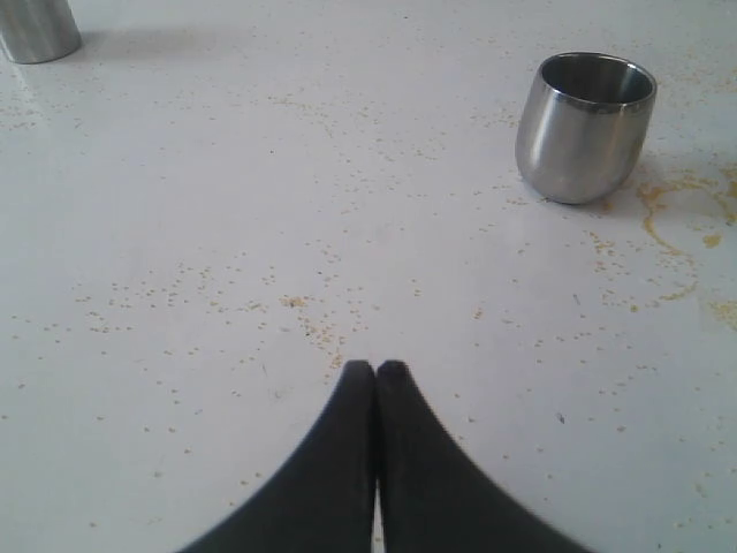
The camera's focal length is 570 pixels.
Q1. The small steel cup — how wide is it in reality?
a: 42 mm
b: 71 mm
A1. b

